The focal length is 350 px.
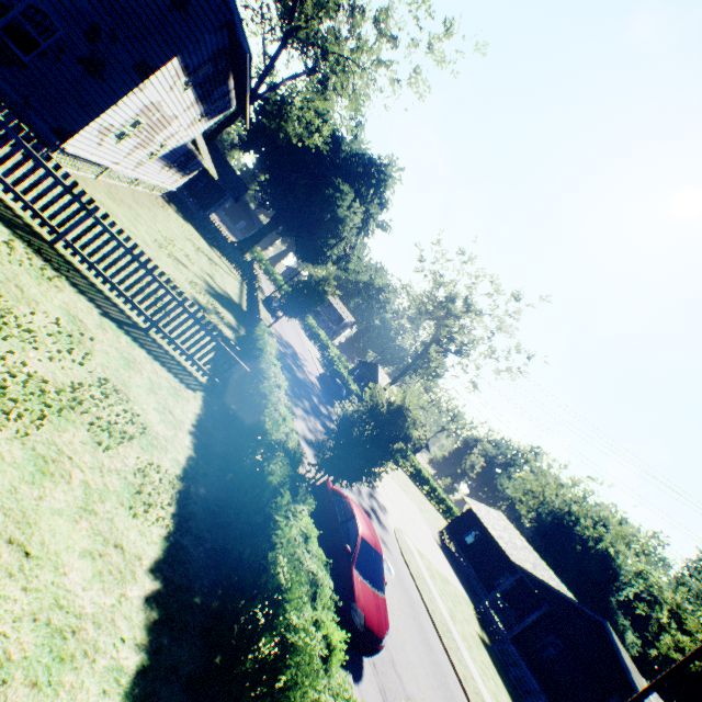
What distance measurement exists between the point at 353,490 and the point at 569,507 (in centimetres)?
4973

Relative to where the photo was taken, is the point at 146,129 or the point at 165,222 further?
the point at 165,222

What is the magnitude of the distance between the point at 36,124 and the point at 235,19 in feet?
24.1

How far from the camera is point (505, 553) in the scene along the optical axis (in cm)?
3194

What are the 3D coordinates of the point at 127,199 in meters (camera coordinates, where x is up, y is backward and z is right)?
(8.26, -19.08, -12.13)

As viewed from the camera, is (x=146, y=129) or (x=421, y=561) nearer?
(x=146, y=129)

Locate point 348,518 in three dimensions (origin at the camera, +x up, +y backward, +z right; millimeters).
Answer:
(-5060, -10617, -83)

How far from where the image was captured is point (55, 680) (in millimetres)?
3670

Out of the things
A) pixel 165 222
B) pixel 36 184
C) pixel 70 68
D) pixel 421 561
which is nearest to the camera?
pixel 36 184

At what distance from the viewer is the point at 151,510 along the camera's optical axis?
20.5 feet

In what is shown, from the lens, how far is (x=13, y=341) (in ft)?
20.1

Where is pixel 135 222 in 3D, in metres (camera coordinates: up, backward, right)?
(6.39, -17.41, -10.69)

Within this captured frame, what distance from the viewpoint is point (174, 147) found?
19984mm

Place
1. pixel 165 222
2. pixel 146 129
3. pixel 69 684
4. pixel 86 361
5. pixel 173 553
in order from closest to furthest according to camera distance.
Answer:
pixel 69 684 < pixel 173 553 < pixel 86 361 < pixel 146 129 < pixel 165 222

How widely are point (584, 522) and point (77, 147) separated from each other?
2513 inches

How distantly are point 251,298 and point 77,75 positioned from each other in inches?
739

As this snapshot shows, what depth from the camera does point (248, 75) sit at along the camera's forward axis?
13.6 meters

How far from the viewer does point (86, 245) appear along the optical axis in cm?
962

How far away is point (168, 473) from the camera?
7.26 meters

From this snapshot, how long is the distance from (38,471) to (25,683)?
2512 mm

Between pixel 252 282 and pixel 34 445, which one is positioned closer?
pixel 34 445

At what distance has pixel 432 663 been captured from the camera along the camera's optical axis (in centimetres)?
1259

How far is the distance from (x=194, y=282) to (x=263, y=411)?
12115 mm
